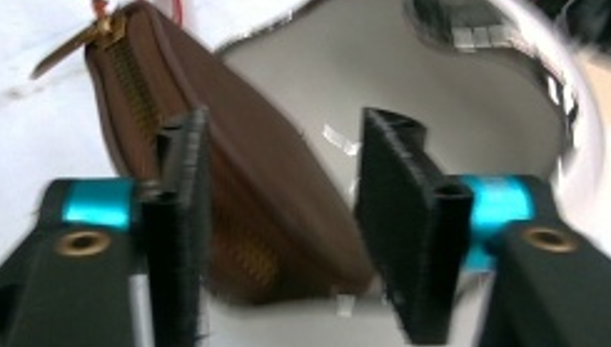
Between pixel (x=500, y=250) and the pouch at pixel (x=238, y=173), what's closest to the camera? Pixel (x=500, y=250).
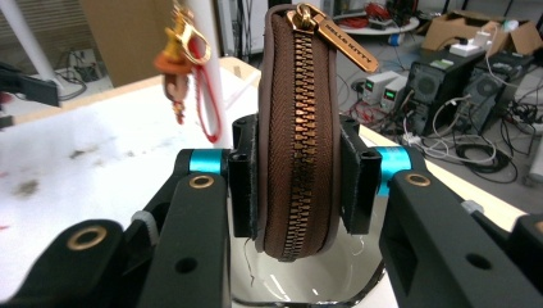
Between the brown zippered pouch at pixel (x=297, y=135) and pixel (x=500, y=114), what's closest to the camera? The brown zippered pouch at pixel (x=297, y=135).
